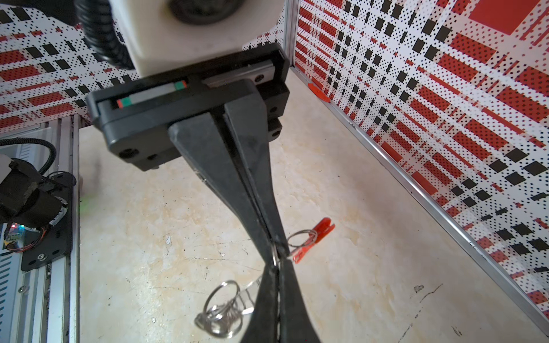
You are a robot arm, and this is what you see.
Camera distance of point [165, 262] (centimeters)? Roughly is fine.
Somewhere near 38 cm.
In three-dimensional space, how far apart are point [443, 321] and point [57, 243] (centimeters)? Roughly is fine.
It's about 74 cm.
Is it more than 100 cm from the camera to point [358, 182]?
no
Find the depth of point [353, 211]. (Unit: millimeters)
Somewhere near 453 mm.
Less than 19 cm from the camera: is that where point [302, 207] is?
no
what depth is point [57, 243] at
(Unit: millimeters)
It's roughly 387 mm from the lens.
